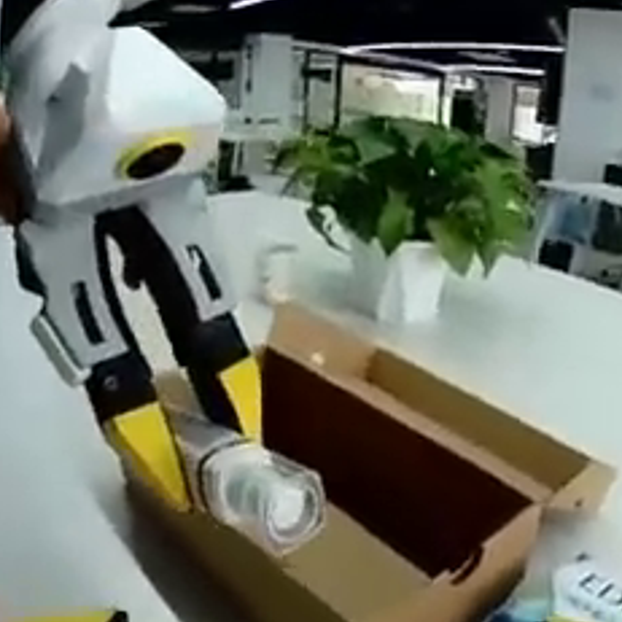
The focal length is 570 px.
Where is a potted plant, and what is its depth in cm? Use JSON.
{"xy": [426, 200], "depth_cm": 72.8}
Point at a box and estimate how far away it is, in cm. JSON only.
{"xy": [440, 483], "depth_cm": 38.3}
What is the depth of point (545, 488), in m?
0.455
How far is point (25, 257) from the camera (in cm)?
19.5
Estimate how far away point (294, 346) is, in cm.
54.8
